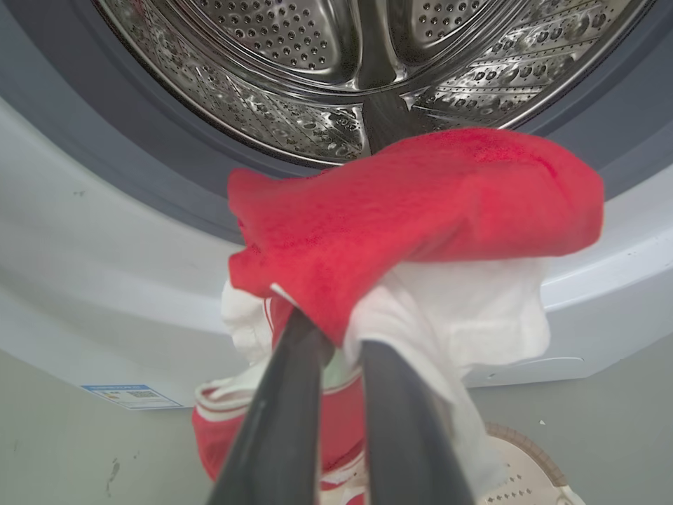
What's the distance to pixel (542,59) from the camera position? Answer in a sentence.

The estimated depth of pixel (542,59) from the camera is 38.0 centimeters.

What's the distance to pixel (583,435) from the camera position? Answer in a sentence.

The estimated depth of pixel (583,435) from the camera is 44.1 centimeters.

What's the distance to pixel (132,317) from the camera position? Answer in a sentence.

The estimated depth of pixel (132,317) from the camera is 25.0 centimeters.

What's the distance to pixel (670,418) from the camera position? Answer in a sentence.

The estimated depth of pixel (670,418) from the camera is 44.5 centimeters.

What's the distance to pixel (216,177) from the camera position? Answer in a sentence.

The estimated depth of pixel (216,177) from the camera is 20.1 centimeters.

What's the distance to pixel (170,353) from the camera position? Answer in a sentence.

The estimated depth of pixel (170,353) from the camera is 30.6 centimeters.

